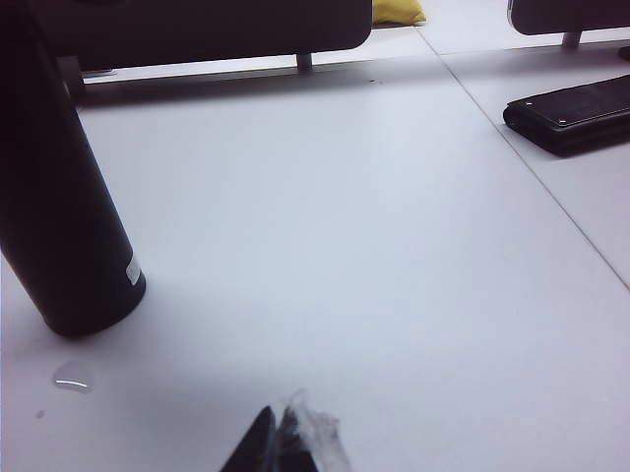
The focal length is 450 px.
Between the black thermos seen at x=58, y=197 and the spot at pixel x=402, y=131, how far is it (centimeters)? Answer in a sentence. A straight line from the spot at pixel x=402, y=131 to the black thermos seen at x=58, y=197 would be 34.9 centimetres long.
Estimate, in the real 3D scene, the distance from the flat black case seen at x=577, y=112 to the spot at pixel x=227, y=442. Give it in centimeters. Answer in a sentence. Measured in 3D, the distance from the flat black case seen at x=577, y=112 to the spot at pixel x=227, y=442 is 42.4 centimetres.
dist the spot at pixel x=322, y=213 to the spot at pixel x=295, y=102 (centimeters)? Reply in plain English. Straight-line distance, the spot at pixel x=322, y=213 to the spot at pixel x=295, y=102: 25.6 centimetres.
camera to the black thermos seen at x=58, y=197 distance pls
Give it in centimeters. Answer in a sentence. The camera depth at the black thermos seen at x=58, y=197 is 23.2 centimetres.
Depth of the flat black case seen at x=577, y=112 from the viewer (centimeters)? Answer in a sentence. From where the picture was taken, the flat black case seen at x=577, y=112 is about 43.4 centimetres away.
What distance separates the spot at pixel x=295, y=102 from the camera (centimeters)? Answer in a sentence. The z-distance from the camera to the spot at pixel x=295, y=102 is 57.3 centimetres.
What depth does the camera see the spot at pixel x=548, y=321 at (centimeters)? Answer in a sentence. From the viewpoint of this photo, the spot at pixel x=548, y=321 is 26.4 centimetres away.
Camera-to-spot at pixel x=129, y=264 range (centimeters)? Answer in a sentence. Judging by eye, the spot at pixel x=129, y=264 is 28.5 centimetres from the camera.
